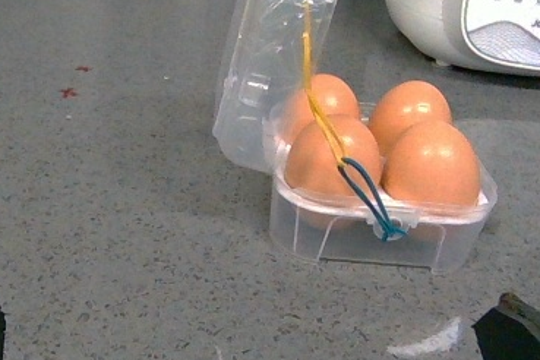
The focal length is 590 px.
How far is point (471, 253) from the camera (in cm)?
28.1
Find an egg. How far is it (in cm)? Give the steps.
Pixel: (432, 164)
Endpoints: (386, 159), (479, 164)
Size in pixels = sqrt((479 - 386)^2 + (164 - 159)^2) = 93 px
Real size: about 4.0 cm
Distance from the camera = focal length * real size / size in pixels = 590 * 4.0 / 93 = 25.4 cm
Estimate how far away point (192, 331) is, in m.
0.229
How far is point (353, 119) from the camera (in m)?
0.261
